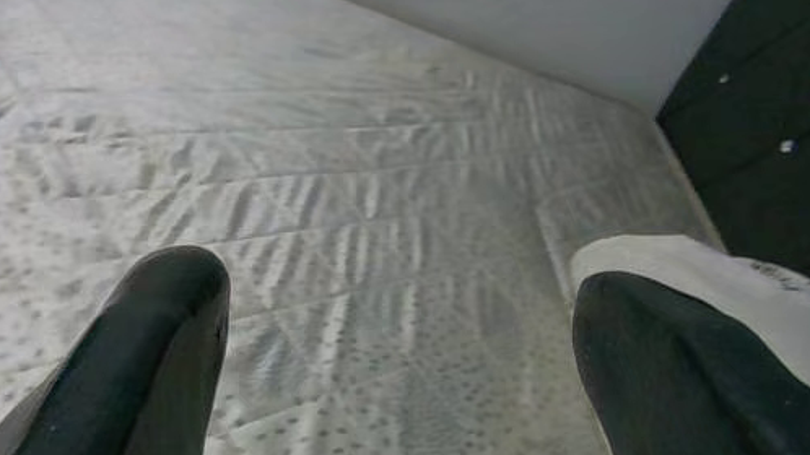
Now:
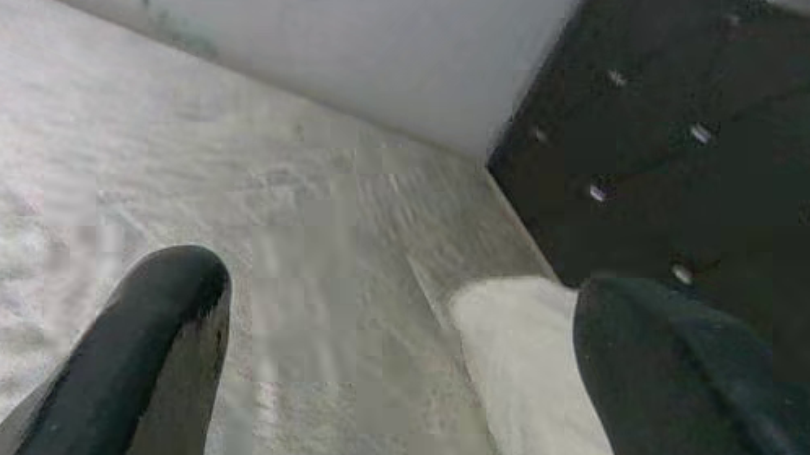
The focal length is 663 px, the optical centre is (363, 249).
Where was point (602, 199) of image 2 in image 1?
[791, 153]
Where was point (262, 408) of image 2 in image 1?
[323, 344]
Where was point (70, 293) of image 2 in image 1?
[153, 212]
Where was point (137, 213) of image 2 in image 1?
[239, 142]
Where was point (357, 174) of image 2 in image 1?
[493, 119]
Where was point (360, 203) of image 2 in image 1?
[489, 149]
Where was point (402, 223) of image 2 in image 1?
[536, 172]
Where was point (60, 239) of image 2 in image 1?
[155, 161]
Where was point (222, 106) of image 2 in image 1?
[355, 45]
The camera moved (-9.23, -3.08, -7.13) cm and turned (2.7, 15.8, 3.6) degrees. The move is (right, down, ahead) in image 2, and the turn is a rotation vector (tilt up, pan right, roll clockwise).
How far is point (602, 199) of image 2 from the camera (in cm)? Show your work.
Same point in image 1: (791, 153)
Lens distortion: small
With the camera's turn undone = (791, 153) rotated by (-2.7, -15.8, -3.6) degrees = (560, 176)
Parallax in x = 560 - 602 = -42 px
Pixels from centre = 560 - 363 = 197 px
Depth = (focal length · move right - pixels from centre · move ahead) / parallax = (663 · (-9.23) - 197 · (-7.13)) / (-42) = (-6119.49 - (-1404.61)) / (-42) = -4714.88 / (-42) = 112.3 cm
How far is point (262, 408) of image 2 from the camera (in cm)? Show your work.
Same point in image 1: (323, 344)
Lens distortion: small
With the camera's turn undone = (323, 344) rotated by (-2.7, -15.8, -3.6) degrees = (138, 391)
Parallax in x = 138 - 262 = -124 px
Pixels from centre = 138 - 363 = -225 px
Depth = (focal length · move right - pixels from centre · move ahead) / parallax = (663 · (-9.23) - (-225) · (-7.13)) / (-124) = (-6119.49 - 1604.25) / (-124) = -7723.74 / (-124) = 62.3 cm
